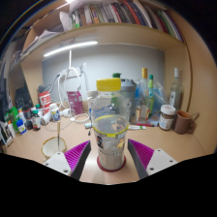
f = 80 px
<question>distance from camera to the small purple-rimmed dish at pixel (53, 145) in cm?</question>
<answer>22.8</answer>
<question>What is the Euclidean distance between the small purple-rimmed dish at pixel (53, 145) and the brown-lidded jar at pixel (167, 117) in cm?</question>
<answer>48.5</answer>
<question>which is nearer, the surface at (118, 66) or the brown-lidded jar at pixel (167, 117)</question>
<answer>brown-lidded jar at pixel (167, 117)</answer>
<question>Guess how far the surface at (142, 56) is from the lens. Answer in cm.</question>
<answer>55.1</answer>
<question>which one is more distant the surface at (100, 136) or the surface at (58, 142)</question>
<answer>surface at (58, 142)</answer>
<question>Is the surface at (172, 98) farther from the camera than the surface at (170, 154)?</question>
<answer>yes</answer>
